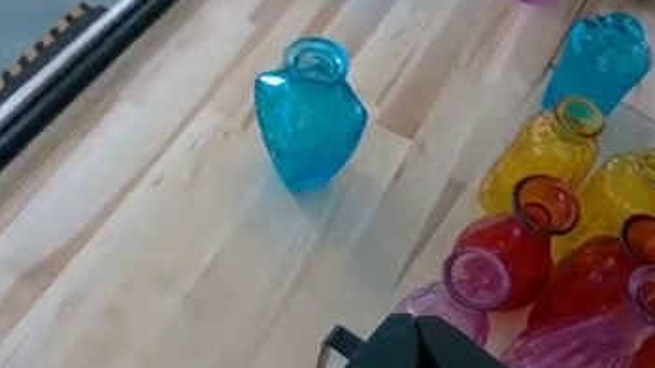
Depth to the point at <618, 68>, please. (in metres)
0.477 metres
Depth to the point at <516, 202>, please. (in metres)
0.370 metres
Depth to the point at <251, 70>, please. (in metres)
0.596 metres
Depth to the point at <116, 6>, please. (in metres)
0.614 metres
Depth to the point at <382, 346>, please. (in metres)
0.088 metres
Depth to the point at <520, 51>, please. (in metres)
0.658 metres
